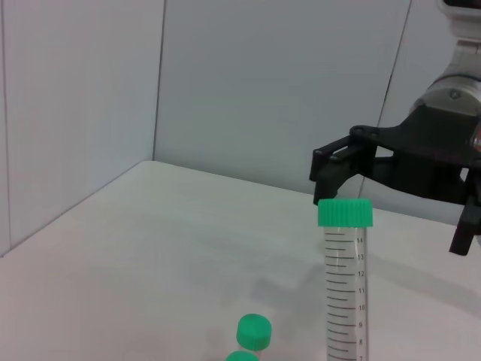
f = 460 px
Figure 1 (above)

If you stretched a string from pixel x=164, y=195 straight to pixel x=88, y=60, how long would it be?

23.2 cm

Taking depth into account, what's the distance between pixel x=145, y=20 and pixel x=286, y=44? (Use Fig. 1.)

23.4 cm

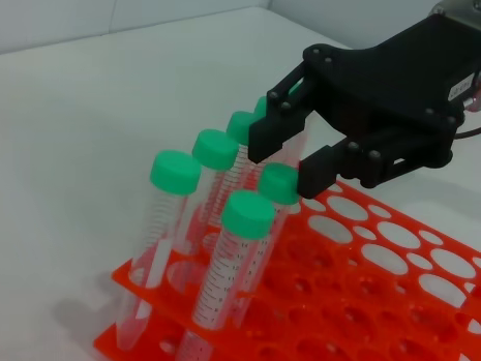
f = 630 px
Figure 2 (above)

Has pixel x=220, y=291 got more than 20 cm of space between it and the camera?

yes

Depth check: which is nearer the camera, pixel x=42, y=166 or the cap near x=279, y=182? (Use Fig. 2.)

the cap near x=279, y=182

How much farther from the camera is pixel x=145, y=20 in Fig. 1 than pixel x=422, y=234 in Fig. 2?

28.6 cm

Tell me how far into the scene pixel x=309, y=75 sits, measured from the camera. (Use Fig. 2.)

33.3 cm

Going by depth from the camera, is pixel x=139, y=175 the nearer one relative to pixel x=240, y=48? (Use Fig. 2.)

yes

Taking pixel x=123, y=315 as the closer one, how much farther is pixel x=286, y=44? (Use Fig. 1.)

32.8 cm

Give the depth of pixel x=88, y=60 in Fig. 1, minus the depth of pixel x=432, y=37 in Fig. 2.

23.7 cm

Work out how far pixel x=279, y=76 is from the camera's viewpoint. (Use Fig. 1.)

79.3 cm

